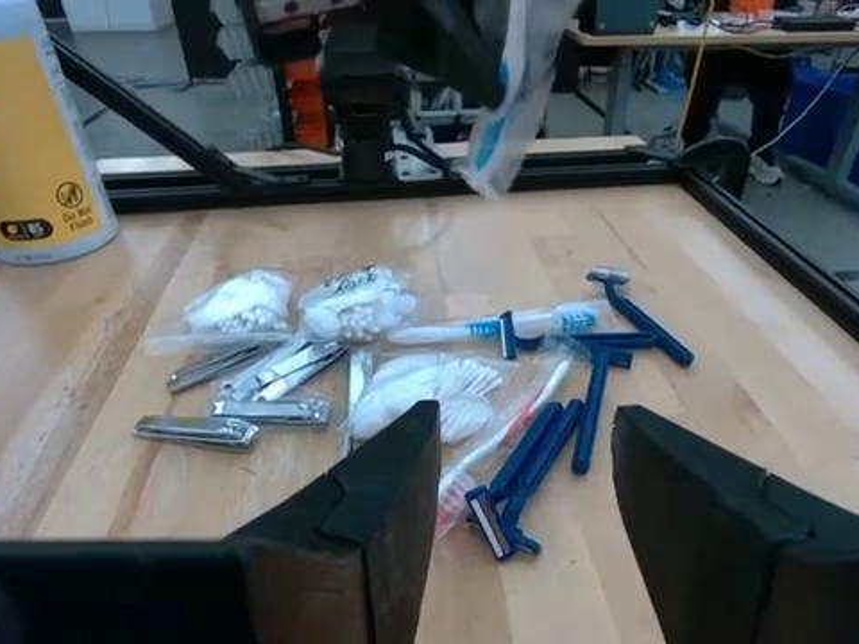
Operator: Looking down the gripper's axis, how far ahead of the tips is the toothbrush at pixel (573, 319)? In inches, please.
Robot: 12.5
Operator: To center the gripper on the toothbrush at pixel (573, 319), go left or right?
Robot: right
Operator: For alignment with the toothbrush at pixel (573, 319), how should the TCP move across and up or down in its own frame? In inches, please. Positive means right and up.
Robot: [2.8, -3.8]
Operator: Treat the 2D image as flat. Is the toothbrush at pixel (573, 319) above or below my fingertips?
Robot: above
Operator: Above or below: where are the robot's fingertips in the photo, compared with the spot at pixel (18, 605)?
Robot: above
